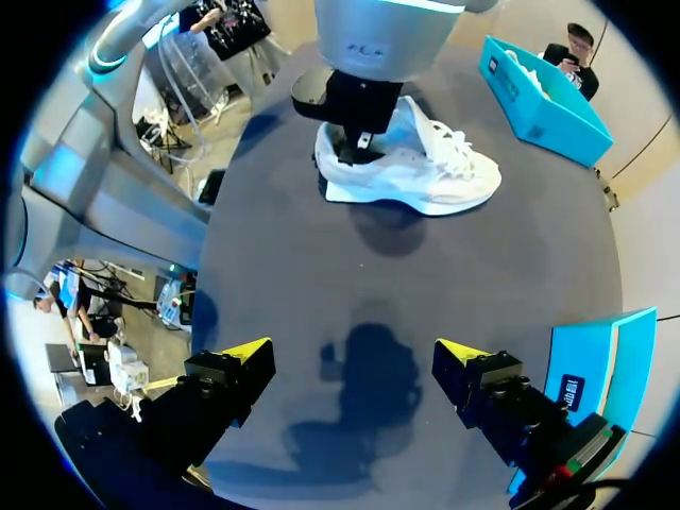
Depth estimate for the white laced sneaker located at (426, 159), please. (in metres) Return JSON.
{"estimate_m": 0.242}

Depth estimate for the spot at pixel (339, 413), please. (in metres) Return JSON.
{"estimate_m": 0.272}

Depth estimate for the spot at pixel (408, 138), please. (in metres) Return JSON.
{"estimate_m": 0.253}

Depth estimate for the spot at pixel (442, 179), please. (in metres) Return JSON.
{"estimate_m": 0.269}

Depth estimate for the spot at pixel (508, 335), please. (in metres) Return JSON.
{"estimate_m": 0.272}

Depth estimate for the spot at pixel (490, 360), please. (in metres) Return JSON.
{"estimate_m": 0.076}

